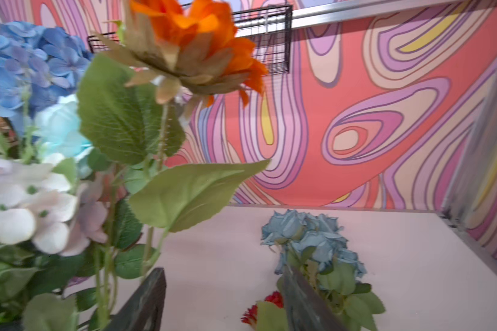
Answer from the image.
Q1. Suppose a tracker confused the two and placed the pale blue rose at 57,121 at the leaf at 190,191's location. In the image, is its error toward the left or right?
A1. Right

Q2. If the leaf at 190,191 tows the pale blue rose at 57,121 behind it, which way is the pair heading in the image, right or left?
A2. Right

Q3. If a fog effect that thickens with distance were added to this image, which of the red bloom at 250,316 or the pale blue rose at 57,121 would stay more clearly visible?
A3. The pale blue rose

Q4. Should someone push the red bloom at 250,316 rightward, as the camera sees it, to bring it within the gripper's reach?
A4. No

